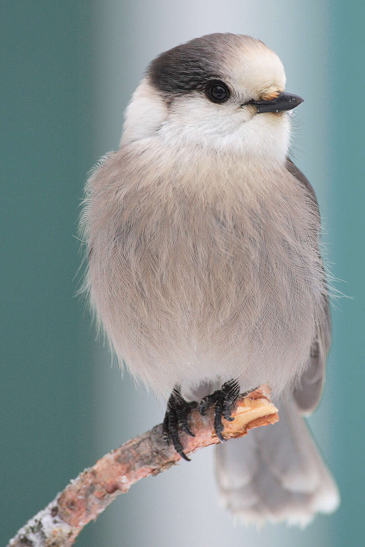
- Need depth of the point at [188, 429] from the camera. Use m. Roughly is fine. Answer in JSON.
- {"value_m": 0.42}
- Find the depth of the gray jay. Use m. Roughly is fine. Answer in JSON.
- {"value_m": 0.37}
- How far from the point at [203, 100] is the gray jay at [218, 263] (m)? Roughly is fine. Answer in JSON.
- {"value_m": 0.08}
- What is the distance between the camera and the point at [203, 100] (m)? Roughly is fine. Answer in JSON.
- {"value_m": 0.38}
